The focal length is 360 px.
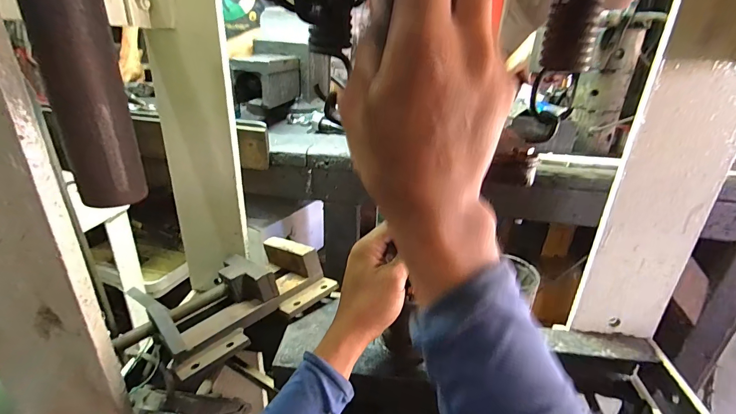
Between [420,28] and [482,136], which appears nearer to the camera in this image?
[420,28]

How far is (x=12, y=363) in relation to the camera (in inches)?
12.94

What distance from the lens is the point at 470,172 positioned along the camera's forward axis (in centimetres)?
17.8

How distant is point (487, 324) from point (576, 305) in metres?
0.501

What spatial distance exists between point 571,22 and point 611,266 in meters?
0.396

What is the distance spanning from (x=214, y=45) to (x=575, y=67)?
1.363 feet

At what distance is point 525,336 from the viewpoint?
0.178 metres

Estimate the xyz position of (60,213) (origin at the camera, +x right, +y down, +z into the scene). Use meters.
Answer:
(-0.221, 0.005, 0.262)

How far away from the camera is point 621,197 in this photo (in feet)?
1.620

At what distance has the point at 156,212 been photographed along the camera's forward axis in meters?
0.904

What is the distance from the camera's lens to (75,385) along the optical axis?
0.331 meters

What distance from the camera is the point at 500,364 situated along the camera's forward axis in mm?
170

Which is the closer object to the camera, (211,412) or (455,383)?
(455,383)

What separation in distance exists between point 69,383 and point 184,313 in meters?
0.140

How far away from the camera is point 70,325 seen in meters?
0.297

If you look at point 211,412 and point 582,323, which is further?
point 582,323

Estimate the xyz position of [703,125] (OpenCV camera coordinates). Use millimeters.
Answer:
(414, -100, 449)

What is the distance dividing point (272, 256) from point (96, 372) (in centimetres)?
30.0

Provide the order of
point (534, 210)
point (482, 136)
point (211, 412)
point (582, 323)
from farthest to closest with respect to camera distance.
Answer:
point (534, 210) > point (582, 323) > point (211, 412) > point (482, 136)

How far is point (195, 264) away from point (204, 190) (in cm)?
14.3

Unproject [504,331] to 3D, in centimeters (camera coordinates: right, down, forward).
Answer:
(6.5, 5.9, 17.2)

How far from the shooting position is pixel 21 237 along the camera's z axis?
266mm

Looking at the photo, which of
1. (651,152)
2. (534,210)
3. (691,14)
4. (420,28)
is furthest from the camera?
(534,210)
